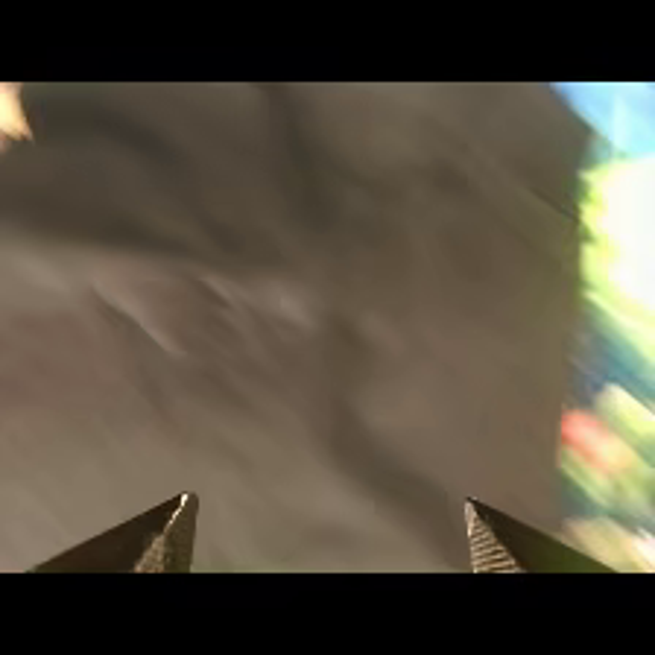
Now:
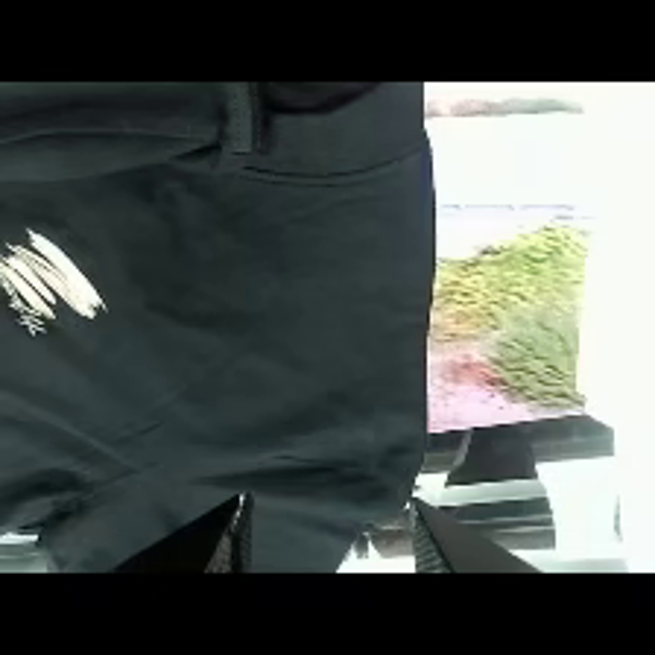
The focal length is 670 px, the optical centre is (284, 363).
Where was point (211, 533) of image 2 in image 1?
on the gripper
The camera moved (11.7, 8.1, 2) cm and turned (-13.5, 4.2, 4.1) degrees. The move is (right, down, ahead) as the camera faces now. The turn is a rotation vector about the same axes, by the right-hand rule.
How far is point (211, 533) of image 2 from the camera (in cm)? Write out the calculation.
Same point in image 1: it moves with the camera, so can't triangulate
Estimated depth: about 16.0 cm
